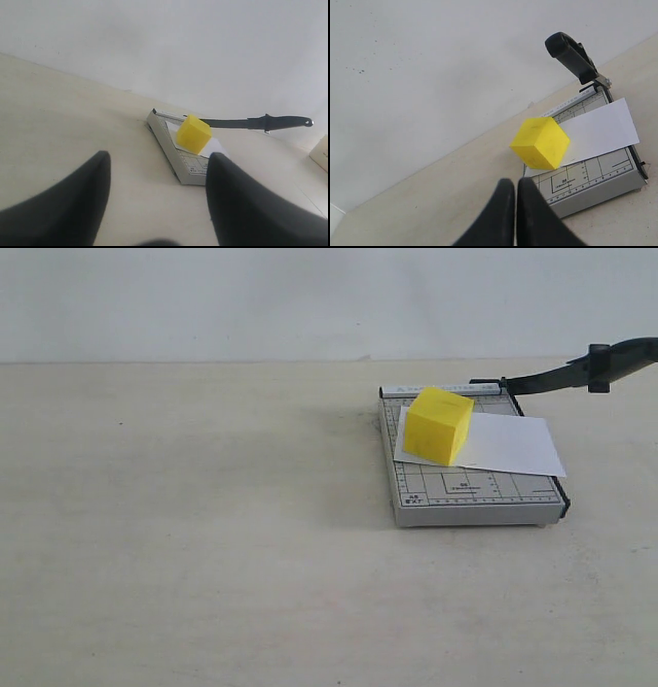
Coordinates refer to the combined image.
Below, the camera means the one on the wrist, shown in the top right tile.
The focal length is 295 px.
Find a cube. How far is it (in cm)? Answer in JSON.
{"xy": [540, 143], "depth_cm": 44.1}
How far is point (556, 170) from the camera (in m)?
0.459
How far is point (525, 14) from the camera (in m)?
0.617
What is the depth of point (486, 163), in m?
0.690
